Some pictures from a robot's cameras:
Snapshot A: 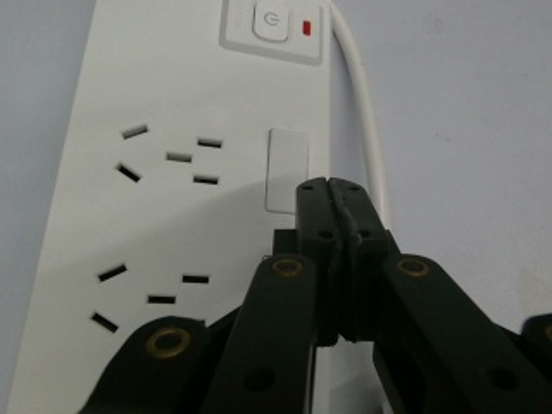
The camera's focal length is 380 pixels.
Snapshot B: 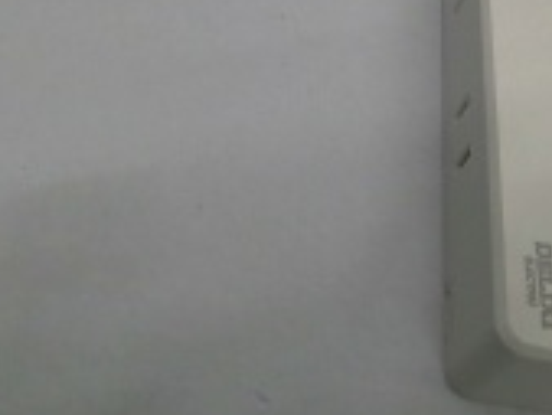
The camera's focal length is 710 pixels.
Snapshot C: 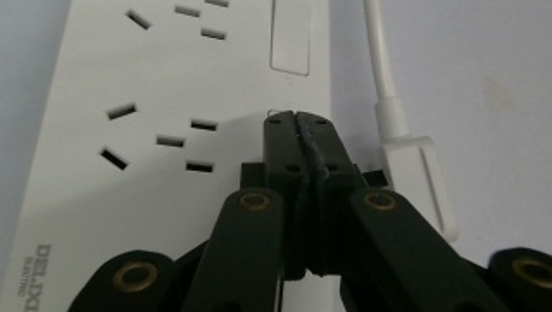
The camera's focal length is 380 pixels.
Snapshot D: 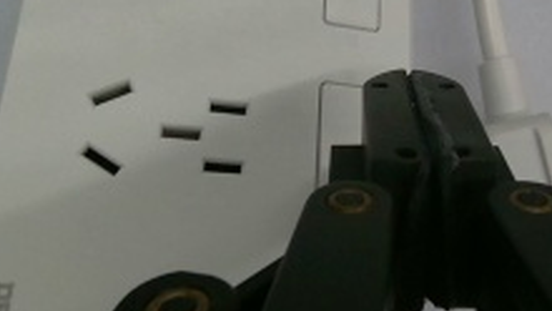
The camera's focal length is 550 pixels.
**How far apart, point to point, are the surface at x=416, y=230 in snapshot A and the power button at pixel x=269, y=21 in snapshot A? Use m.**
0.104

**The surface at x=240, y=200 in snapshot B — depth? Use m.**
0.147

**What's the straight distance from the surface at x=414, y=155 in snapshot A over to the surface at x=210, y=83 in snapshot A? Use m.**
0.097

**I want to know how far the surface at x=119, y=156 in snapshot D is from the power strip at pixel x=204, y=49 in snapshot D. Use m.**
0.029

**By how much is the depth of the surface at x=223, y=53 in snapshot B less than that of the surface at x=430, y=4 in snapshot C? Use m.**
0.030

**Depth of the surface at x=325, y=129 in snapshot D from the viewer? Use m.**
0.123

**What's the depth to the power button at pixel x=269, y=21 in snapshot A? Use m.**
0.141

